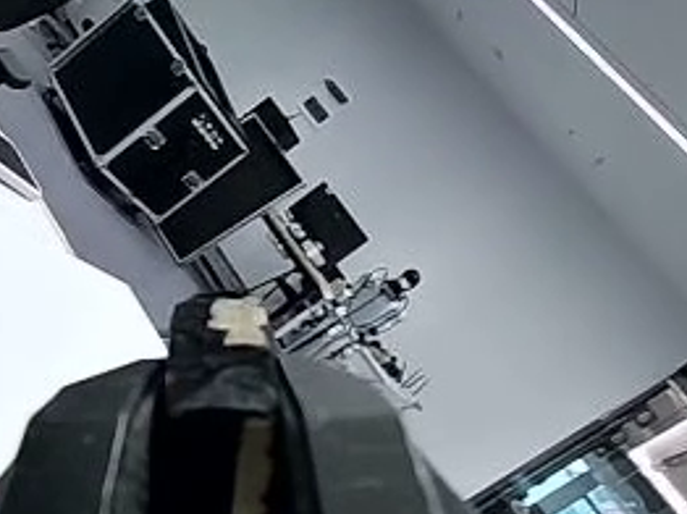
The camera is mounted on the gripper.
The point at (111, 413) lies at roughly 8 centimeters from the camera.
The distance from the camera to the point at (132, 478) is 7 centimeters.
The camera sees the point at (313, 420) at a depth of 7 centimeters.
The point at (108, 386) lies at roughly 8 centimeters from the camera.
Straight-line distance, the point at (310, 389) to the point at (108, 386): 2 centimeters.
